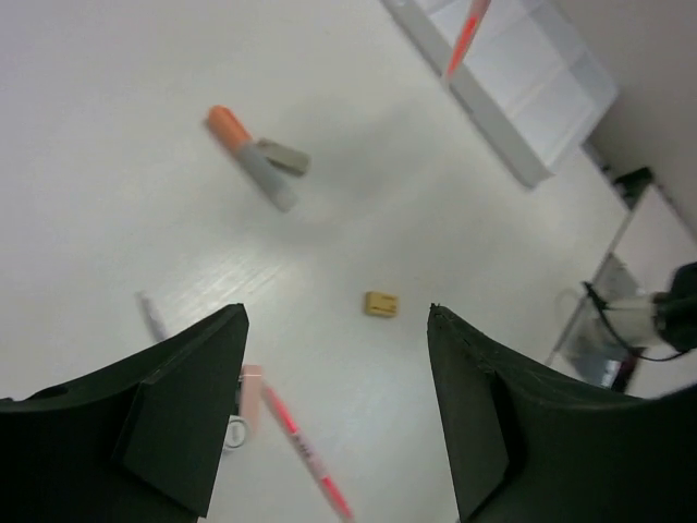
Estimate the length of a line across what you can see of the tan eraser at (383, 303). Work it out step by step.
True size ≈ 3.6 cm
Edge pixels: (364, 301), (398, 306)
Apparent size = √((398 - 364)² + (306 - 301)²) = 34 px
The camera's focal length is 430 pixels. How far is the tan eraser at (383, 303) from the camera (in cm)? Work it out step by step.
Depth = focal length · true size / apparent size = 430 · 3.6 / 34 = 45.5 cm
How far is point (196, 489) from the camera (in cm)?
10.5
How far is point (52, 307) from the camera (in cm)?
32.2
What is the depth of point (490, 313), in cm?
50.7
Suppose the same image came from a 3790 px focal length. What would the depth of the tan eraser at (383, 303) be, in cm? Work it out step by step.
Depth = focal length · true size / apparent size = 3790 · 3.6 / 34 = 401.3 cm
